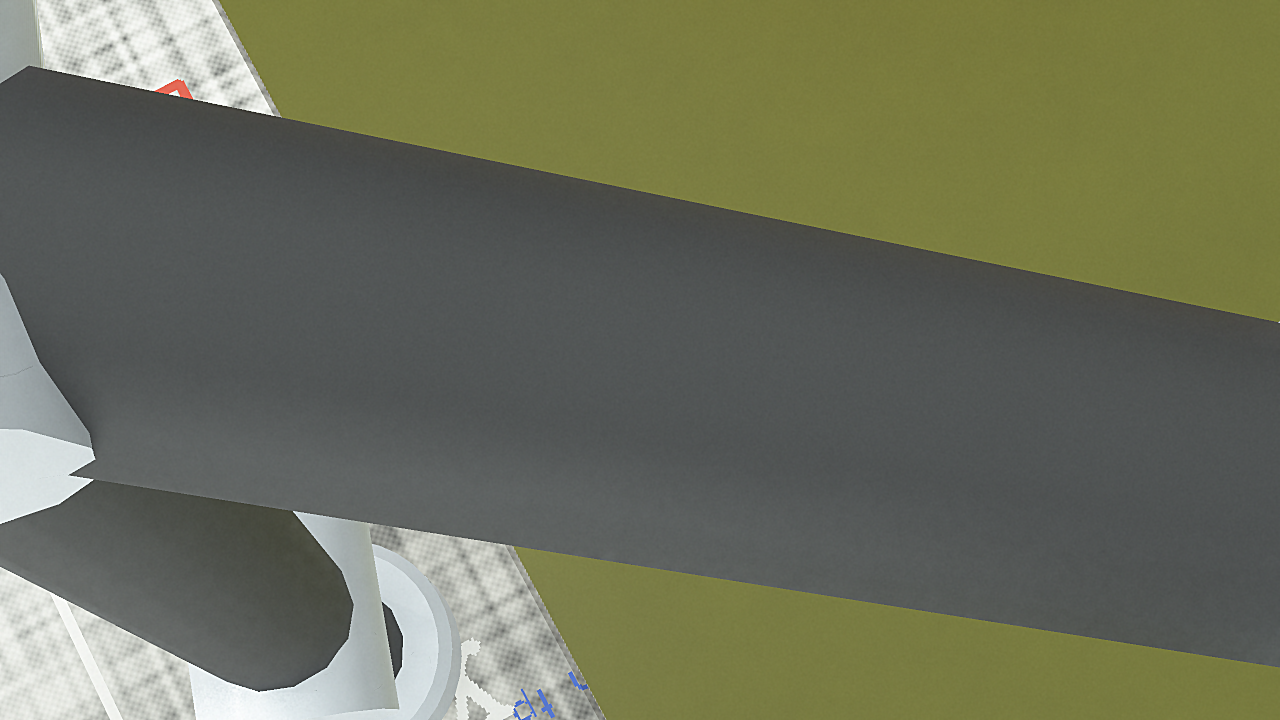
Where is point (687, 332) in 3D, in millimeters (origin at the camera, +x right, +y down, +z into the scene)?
(5, -3, 212)

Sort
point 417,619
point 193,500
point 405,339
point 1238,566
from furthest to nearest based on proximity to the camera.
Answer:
1. point 417,619
2. point 193,500
3. point 1238,566
4. point 405,339

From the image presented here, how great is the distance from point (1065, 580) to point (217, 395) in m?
0.099

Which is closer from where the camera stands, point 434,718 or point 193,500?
point 193,500

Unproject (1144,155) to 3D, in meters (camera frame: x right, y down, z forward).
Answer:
(0.408, -0.165, 1.587)

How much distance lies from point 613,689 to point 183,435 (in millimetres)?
1317

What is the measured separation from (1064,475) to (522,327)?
0.211ft

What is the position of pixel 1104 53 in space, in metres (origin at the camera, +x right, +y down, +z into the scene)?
(0.381, -0.251, 1.609)

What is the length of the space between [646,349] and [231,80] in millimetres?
551

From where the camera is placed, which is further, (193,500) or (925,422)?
(193,500)

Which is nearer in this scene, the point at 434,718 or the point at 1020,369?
the point at 1020,369

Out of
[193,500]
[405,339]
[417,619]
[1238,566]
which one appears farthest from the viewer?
[417,619]

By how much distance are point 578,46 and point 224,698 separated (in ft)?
3.767

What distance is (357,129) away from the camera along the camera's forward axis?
1.611 meters

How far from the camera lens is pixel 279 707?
527 mm

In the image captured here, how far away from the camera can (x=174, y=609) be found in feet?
1.208

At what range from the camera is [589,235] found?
214 millimetres

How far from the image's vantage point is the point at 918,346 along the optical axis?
0.718ft

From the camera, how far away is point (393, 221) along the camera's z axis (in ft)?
0.678

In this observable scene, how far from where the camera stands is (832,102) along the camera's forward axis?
1.605m

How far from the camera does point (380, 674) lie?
54.5cm

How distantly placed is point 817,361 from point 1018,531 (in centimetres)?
3.1

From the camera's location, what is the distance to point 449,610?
0.669 m
